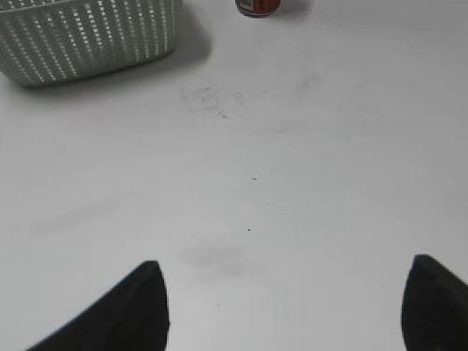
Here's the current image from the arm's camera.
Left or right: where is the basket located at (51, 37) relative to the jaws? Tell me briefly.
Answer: Left, no doubt.
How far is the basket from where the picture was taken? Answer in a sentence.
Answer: I'd say 16.0 inches.
